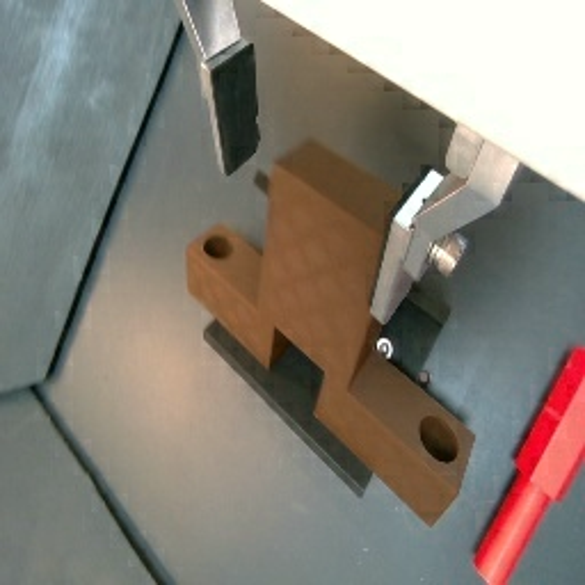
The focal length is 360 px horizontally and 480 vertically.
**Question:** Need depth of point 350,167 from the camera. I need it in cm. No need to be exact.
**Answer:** 16 centimetres

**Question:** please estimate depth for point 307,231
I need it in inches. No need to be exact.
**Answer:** 6 inches

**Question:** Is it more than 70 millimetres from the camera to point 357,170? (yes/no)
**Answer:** yes

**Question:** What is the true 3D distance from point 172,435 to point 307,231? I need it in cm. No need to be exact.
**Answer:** 19 centimetres

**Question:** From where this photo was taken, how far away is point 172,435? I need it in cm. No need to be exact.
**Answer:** 28 centimetres

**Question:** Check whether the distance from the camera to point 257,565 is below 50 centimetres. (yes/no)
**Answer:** yes

